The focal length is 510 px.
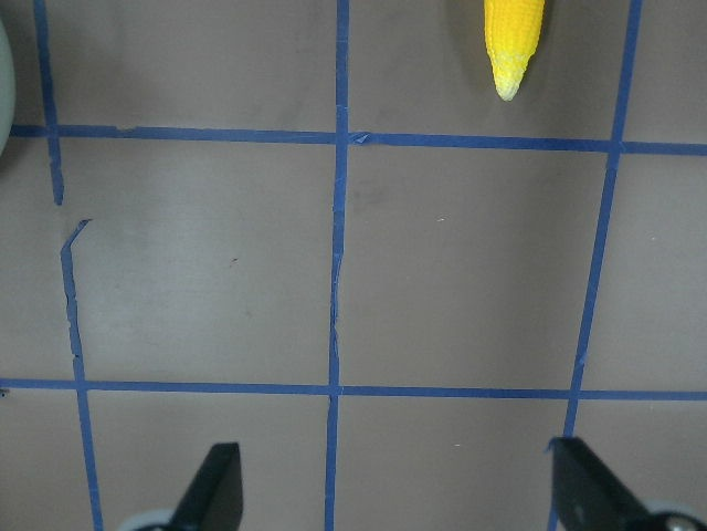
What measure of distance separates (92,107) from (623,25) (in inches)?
17.47

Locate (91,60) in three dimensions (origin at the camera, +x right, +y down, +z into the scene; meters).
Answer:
(-0.216, -0.169, 0.418)

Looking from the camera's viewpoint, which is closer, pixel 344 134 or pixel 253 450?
pixel 344 134

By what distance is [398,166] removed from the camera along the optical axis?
0.45 m

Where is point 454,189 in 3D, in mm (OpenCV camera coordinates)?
(88, -68, 451)

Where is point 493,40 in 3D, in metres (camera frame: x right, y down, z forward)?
(0.105, -0.172, 0.389)

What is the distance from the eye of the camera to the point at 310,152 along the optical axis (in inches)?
17.34

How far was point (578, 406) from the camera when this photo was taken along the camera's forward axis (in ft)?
1.67

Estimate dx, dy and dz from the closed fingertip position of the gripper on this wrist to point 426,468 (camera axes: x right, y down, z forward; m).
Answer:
(0.062, 0.149, 0.366)

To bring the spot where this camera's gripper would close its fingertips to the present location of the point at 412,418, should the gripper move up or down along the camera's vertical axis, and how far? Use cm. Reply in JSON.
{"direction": "down", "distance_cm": 9.3}

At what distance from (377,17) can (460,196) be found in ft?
0.53

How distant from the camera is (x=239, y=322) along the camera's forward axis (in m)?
0.48

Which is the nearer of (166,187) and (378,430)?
(166,187)

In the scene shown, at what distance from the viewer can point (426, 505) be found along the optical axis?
1.766 feet

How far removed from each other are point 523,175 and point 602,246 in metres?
0.10

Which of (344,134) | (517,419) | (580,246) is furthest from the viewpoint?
(517,419)

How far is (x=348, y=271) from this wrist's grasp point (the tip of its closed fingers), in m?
0.31

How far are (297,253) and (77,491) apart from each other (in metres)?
0.34

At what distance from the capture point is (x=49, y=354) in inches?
19.09

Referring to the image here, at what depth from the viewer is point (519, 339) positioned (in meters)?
0.49

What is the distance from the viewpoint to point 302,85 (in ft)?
1.40

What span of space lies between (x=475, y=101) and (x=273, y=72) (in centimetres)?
17.0

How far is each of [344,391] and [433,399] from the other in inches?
3.49

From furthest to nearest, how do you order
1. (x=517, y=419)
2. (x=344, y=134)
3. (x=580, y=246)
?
(x=517, y=419), (x=580, y=246), (x=344, y=134)

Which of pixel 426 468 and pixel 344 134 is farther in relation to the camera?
pixel 426 468

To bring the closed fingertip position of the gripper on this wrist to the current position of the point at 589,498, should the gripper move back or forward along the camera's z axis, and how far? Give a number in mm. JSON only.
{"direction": "back", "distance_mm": 38}

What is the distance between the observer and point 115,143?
0.44 meters
